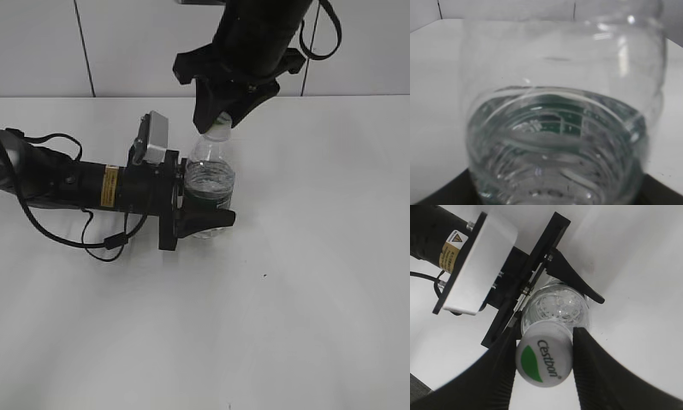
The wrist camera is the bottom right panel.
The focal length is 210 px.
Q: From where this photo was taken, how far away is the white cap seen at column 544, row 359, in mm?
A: 74 mm.
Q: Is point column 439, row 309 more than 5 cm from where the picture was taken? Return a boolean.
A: True
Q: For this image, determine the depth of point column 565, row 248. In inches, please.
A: 7.3 in.
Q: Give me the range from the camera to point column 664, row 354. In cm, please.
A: 17.8 cm.
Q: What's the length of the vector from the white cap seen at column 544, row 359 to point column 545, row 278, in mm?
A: 125 mm.
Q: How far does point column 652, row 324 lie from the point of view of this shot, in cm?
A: 17.7 cm.
